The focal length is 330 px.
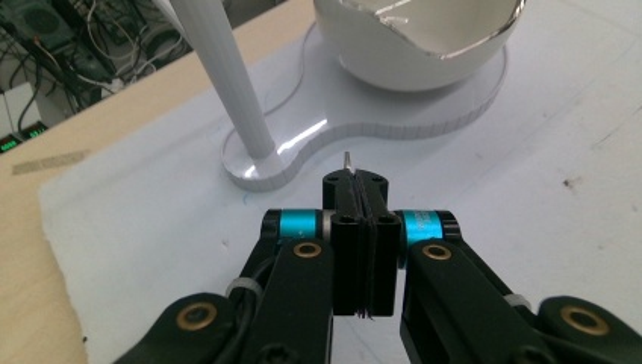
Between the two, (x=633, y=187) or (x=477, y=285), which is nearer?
(x=477, y=285)

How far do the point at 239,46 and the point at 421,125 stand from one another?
215 millimetres

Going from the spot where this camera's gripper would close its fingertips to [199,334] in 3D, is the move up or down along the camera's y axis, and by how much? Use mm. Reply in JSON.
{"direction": "down", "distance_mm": 17}

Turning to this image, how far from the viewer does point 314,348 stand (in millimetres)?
48

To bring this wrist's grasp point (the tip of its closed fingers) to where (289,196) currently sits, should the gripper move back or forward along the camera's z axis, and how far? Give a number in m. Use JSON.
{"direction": "forward", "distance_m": 0.120}

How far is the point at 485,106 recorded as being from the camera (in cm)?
25.1

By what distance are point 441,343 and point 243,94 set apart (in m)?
0.159

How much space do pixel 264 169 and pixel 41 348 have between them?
18.5cm

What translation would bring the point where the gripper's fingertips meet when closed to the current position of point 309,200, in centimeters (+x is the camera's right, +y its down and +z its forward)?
(-1.8, 0.6, 11.7)

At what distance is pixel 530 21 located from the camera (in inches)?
11.77

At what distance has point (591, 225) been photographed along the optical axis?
20.7 cm

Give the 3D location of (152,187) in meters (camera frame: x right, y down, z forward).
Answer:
(-0.127, 0.004, 0.246)

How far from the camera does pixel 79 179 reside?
25.6 centimetres

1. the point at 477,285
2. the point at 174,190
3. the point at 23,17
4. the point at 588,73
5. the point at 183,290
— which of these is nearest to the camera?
the point at 477,285

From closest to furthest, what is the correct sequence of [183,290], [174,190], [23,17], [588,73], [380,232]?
[380,232] → [183,290] → [174,190] → [588,73] → [23,17]

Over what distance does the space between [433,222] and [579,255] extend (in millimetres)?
174

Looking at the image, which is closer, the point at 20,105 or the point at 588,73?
the point at 588,73

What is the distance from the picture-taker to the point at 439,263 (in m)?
0.068

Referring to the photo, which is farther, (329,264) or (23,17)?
(23,17)

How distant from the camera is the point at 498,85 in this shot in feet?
0.825

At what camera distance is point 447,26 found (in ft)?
0.846

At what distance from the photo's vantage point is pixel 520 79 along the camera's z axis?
0.879 ft

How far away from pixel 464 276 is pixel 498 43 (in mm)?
192

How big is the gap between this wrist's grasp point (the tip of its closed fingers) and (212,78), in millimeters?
105

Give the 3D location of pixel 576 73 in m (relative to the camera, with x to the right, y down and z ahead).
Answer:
(0.208, -0.088, 0.266)

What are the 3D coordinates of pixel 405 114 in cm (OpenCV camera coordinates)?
(6.2, -5.0, 24.3)

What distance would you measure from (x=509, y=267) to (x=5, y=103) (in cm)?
141.4
